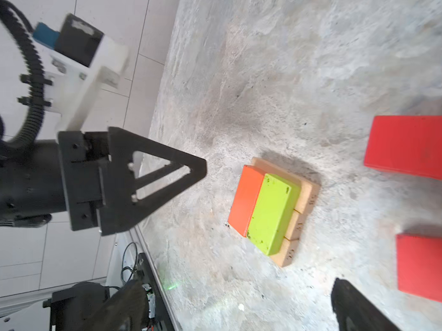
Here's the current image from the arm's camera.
Where is the tower at x=302, y=208 left-right relative to the gripper fingers, and how far?

right: 5.6cm

Along the tool's pointing axis, how far past the tip is the tower at x=302, y=208?

about 8.1cm

